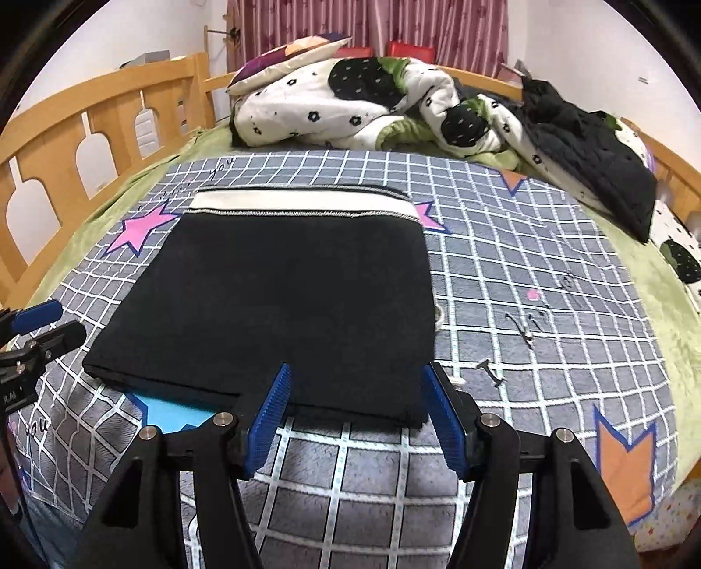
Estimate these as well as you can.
<question>From the camera, how far is pixel (523,344), in m? Roughly is fine.</question>
<answer>Looks like 0.23 metres.</answer>
<question>Estimate how far from the lens pixel (367,463) is. Give it in m. Roughly is fine.</question>
<answer>Looks like 0.16 metres.</answer>
<question>Which sits closer to the camera, pixel (332,164) or pixel (451,307), in this frame?</question>
<answer>Should be pixel (451,307).</answer>
<question>Pixel (168,273) vs pixel (231,440), which is nearer the lens?</question>
<answer>Pixel (231,440), I think.</answer>
<question>please estimate depth for pixel (507,400)
Give it in m. Roughly is fine.</question>
<answer>Pixel (507,400) sits about 0.19 metres away.</answer>
